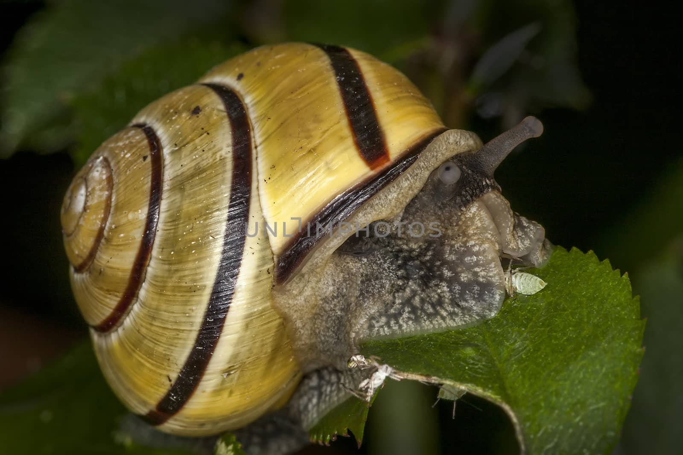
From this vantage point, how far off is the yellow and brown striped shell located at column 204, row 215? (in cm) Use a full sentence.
The distance between the lens and the yellow and brown striped shell located at column 204, row 215 is 4.3 cm.
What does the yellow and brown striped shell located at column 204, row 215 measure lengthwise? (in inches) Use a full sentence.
Taking its longest dimension, the yellow and brown striped shell located at column 204, row 215 measures about 0.8 in.
